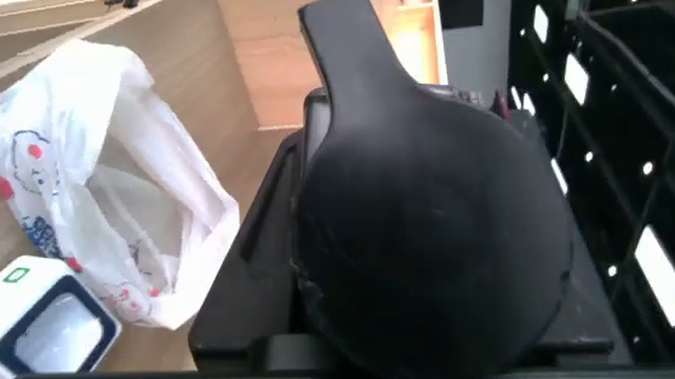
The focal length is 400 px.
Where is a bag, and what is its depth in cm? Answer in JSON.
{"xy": [120, 178], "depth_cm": 49.6}
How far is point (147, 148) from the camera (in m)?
0.506
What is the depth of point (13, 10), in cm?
84.7
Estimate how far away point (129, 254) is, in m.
0.426
